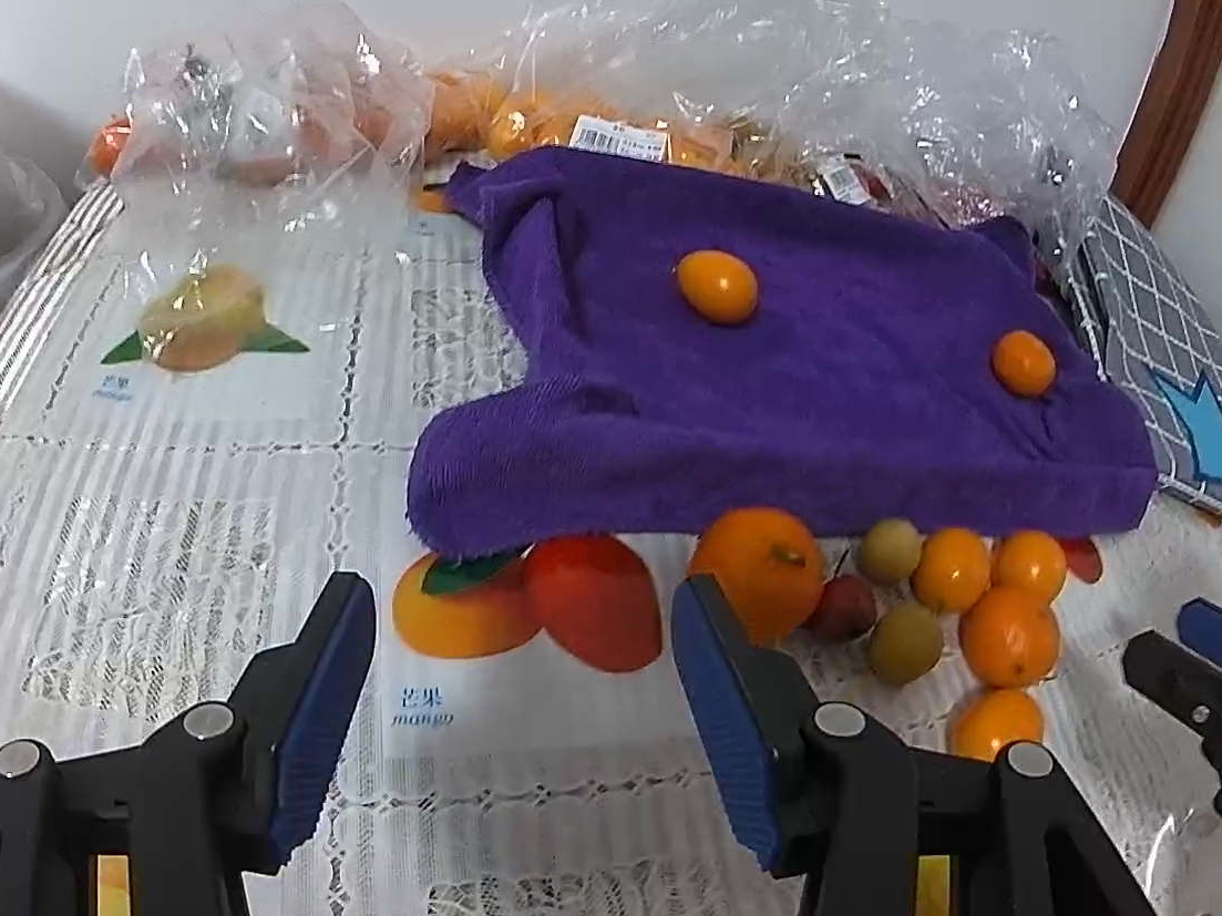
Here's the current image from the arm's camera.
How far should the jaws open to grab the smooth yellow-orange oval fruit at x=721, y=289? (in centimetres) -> 4.0cm
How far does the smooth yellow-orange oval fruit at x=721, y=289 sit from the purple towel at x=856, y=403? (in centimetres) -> 8.2cm
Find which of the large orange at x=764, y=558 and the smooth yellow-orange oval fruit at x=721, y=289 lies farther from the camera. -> the smooth yellow-orange oval fruit
